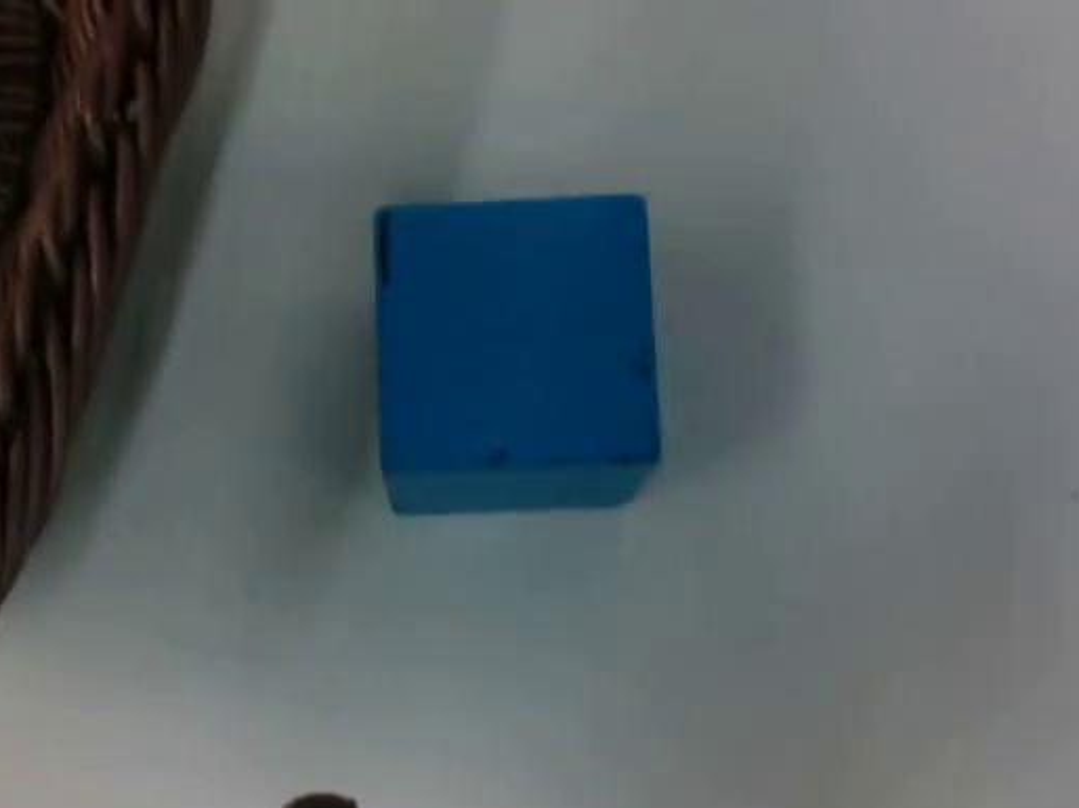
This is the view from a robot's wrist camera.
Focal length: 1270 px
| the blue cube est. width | 49 millimetres |
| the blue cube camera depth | 230 millimetres |
